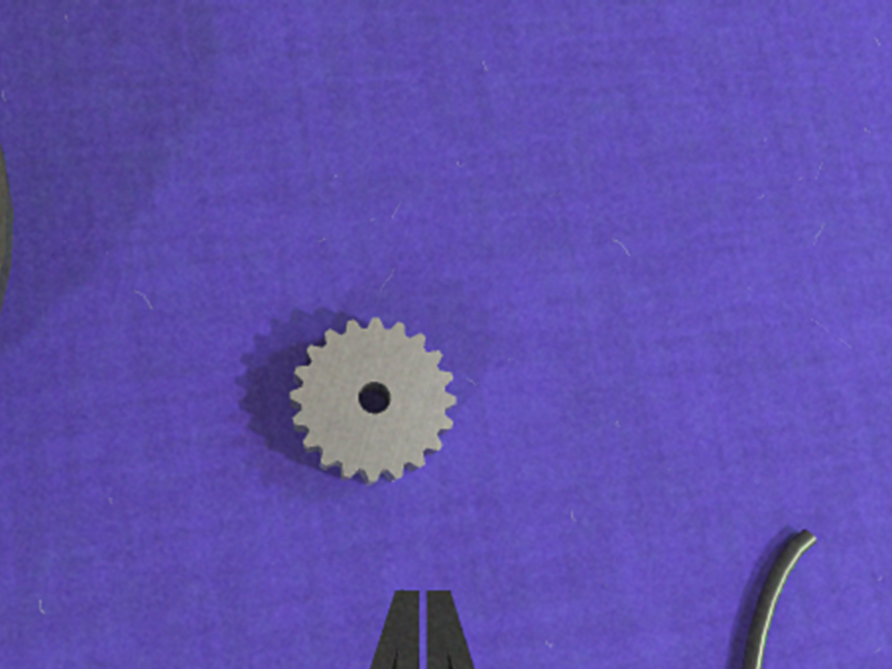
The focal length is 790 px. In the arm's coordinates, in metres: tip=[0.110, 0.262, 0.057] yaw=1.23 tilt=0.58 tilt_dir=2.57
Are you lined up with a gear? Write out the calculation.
Gear: at (386, 376)
Where the gripper would land: (368, 580)
Error right in the image ≈ 0.004 m
Error up in the image ≈ 0.061 m
Image right, in the arm's axes = (cos(yaw), sin(yaw)) = (cos(1.23), sin(1.23)) = (0.334, 0.942)
Image up, in the arm's axes = (-sin(yaw), cos(yaw)) = (-0.942, 0.334)
Move = error right × image right + error up × image up = 0.004 × (0.334, 0.942) + 0.061 × (-0.942, 0.334) = (-0.056, 0.024) m
New position = tip + move = (0.110, 0.262) + (-0.056, 0.024) = (0.054, 0.286) m
Length of the move = √((-0.056)² + 0.024²) = 0.061 m
Lined up (within 0.02 m)? 0.061 ≥ 0.02, so no
